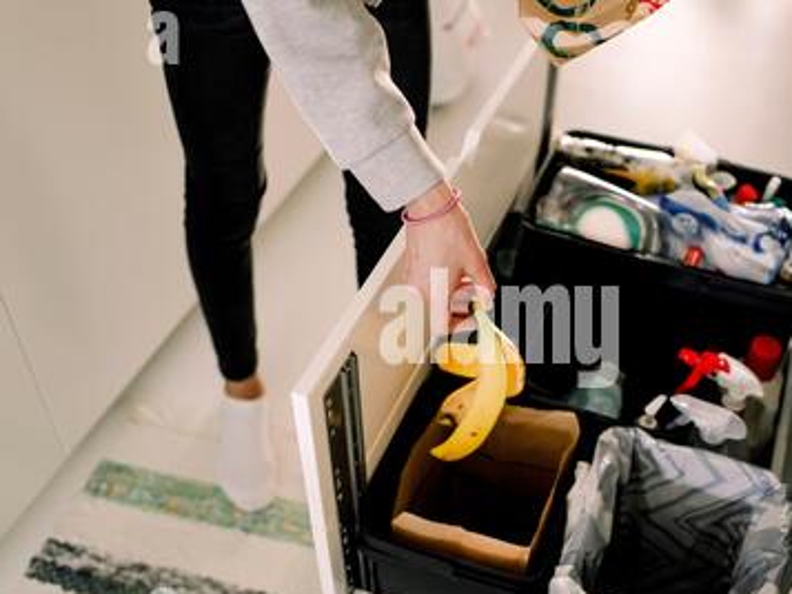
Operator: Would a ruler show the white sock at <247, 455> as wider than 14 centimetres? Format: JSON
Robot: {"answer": false}
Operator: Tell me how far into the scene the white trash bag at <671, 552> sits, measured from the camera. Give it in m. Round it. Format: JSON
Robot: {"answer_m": 1.85}
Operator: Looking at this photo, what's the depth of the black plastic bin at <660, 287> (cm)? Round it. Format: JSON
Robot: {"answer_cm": 192}
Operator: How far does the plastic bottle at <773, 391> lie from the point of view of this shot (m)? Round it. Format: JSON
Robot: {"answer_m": 1.94}
